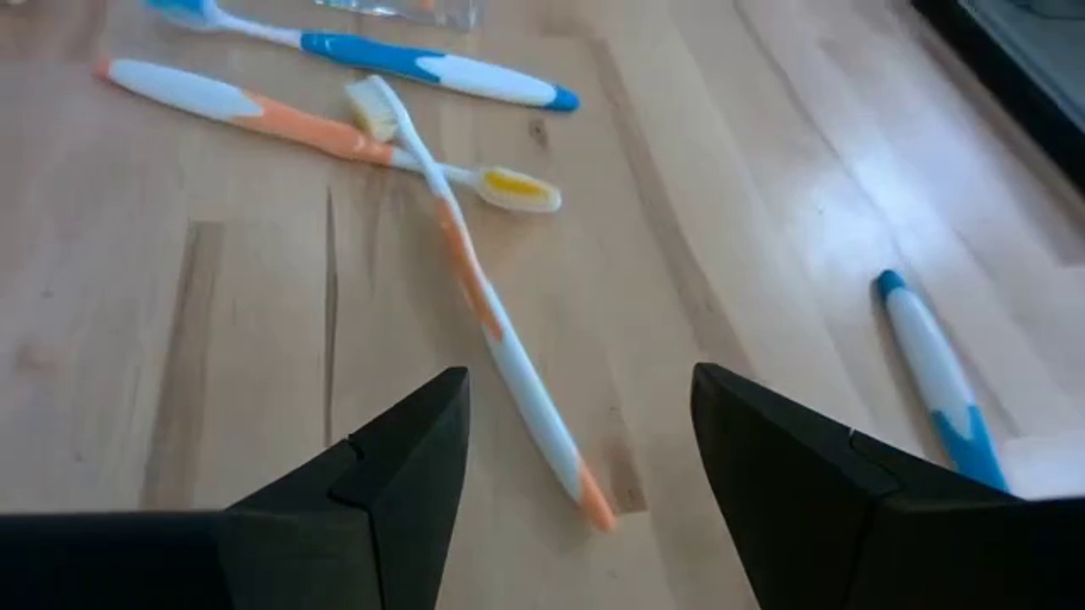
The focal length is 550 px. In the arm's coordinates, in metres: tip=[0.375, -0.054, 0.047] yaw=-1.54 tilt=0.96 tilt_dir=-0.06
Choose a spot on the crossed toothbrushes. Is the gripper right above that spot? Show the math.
Crossed toothbrushes: at (467, 255)
Spot straight below the gripper: (549, 475)
Offset right in the picture ~ -0.030 m
Offset up in the picture ~ 0.074 m
Picture right, in the arm's axes = (cos(yaw), sin(yaw)) = (cos(-1.54), sin(-1.54)) = (0.031, -1.000)
Picture up, in the arm's axes = (-sin(yaw), cos(yaw)) = (1.000, 0.031)
Move = offset right * picture right + offset up * picture up = -0.030 * (0.031, -1.000) + 0.074 * (1.000, 0.031) = (0.073, 0.032) m
Goal = tip + move = (0.375, -0.054) + (0.073, 0.032) = (0.448, -0.022) m
Length of the move = sqrt(0.073**2 + 0.032**2) = 0.080 m
Lined up (within 0.02 m)? 0.080 >= 0.02, so no
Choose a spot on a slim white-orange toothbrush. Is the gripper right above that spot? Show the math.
Slim white-orange toothbrush: at (484, 305)
Spot straight below the gripper: (549, 475)
Offset right in the picture ~ -0.022 m
Offset up in the picture ~ 0.054 m
Picture right, in the arm's axes = (cos(yaw), sin(yaw)) = (cos(-1.54), sin(-1.54)) = (0.031, -1.000)
Picture up, in the arm's axes = (-sin(yaw), cos(yaw)) = (1.000, 0.031)
Move = offset right * picture right + offset up * picture up = -0.022 * (0.031, -1.000) + 0.054 * (1.000, 0.031) = (0.053, 0.024) m
Goal = tip + move = (0.375, -0.054) + (0.053, 0.024) = (0.428, -0.030) m
Length of the move = sqrt(0.053**2 + 0.024**2) = 0.058 m
Lined up (within 0.02 m)? 0.058 >= 0.02, so no
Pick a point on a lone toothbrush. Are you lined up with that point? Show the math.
Lone toothbrush: at (933, 373)
Spot straight below the gripper: (549, 475)
Offset right in the picture ~ 0.135 m
Offset up in the picture ~ 0.041 m
Picture right, in the arm's axes = (cos(yaw), sin(yaw)) = (cos(-1.54), sin(-1.54)) = (0.031, -1.000)
Picture up, in the arm's axes = (-sin(yaw), cos(yaw)) = (1.000, 0.031)
Move = offset right * picture right + offset up * picture up = 0.135 * (0.031, -1.000) + 0.041 * (1.000, 0.031) = (0.045, -0.134) m
Goal = tip + move = (0.375, -0.054) + (0.045, -0.134) = (0.420, -0.188) m
Length of the move = sqrt(0.045**2 + (-0.134)**2) = 0.141 m
Lined up (within 0.02 m)? 0.141 >= 0.02, so no
